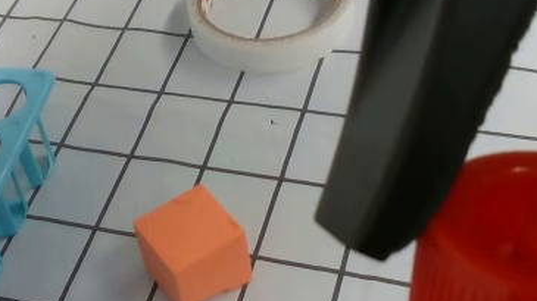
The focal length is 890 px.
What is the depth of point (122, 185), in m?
0.45
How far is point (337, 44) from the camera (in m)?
0.49
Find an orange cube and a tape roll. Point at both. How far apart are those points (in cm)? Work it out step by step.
Orange cube: at (193, 244), depth ≈ 36.9 cm
Tape roll: at (294, 50), depth ≈ 47.9 cm
Gap in the image plane ≈ 11.2 cm
Depth gap = 47.9 - 36.9 = 11.0 cm
Distance = √(gap in the image plane² + depth gap²) = √(11.2² + 11.0²) = 15.7 cm
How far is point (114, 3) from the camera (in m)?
0.55
